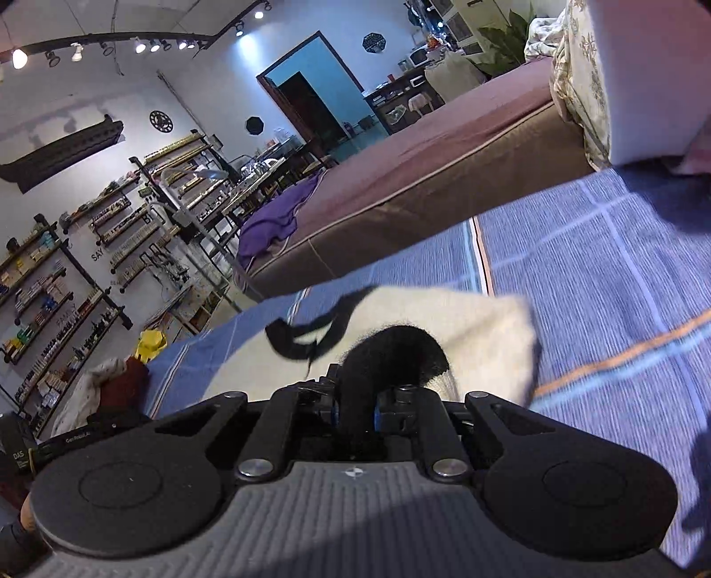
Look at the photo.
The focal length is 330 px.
(1) How do the spot at pixel (535,424) and the spot at pixel (165,105) compare, which is closer to the camera?
(a) the spot at pixel (165,105) (b) the spot at pixel (535,424)
Solution: b
(2) whats closer to the camera the spot at pixel (579,279) or the spot at pixel (184,170)
(a) the spot at pixel (184,170) (b) the spot at pixel (579,279)
Solution: b
(3) Give me the range from the camera to the spot at pixel (440,83).
(a) 96 centimeters (b) 425 centimeters (c) 202 centimeters
Solution: c
(4) What's the camera depth reading for the spot at pixel (597,194)?
(a) 28 centimeters (b) 59 centimeters (c) 124 centimeters
Solution: a
(5) The spot at pixel (94,263) is less than 100 centimeters from camera, true?
(a) No (b) Yes
Solution: a
